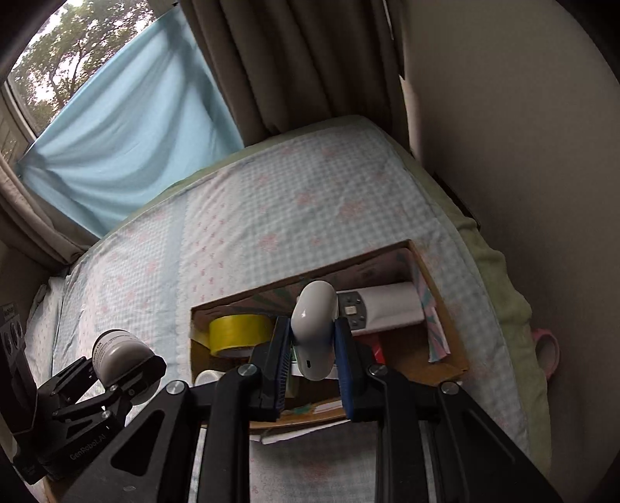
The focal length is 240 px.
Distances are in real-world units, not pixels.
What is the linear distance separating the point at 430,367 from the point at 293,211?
37.6cm

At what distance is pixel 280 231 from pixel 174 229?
0.346 meters

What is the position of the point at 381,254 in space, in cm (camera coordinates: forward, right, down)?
(27.6, 8.5, -1.2)

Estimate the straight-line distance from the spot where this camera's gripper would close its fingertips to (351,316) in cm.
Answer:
15.3

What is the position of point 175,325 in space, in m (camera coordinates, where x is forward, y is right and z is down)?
(0.430, -0.282, 0.129)

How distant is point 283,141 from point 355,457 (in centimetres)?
74.5

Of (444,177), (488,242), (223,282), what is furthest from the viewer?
(444,177)

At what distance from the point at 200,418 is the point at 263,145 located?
2.387ft

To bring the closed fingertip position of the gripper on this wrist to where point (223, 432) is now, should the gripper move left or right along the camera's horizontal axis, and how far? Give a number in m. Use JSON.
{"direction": "left", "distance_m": 0.025}

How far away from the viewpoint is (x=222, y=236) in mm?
505

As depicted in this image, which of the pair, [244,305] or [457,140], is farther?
[457,140]

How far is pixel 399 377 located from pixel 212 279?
446mm

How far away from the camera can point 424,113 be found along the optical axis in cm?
55.8

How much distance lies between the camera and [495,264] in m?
0.317

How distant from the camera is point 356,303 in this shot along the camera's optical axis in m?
0.280

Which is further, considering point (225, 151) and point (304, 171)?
point (225, 151)

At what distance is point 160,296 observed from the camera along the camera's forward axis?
1.577ft

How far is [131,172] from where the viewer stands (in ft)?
2.649

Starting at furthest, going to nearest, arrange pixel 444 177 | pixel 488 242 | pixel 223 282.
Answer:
pixel 444 177, pixel 488 242, pixel 223 282

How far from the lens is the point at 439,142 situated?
0.566 metres

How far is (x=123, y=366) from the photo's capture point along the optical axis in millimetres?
115

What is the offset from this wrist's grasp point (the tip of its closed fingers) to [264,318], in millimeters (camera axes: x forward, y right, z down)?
(183, -64, 37)

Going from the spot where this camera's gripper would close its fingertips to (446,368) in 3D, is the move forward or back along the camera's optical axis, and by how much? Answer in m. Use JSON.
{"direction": "forward", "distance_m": 0.084}

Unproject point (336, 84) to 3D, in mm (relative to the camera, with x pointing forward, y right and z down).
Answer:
(606, 83, -581)

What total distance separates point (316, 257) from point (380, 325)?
0.183 m

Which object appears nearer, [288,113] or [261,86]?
[261,86]

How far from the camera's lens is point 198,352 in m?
0.289
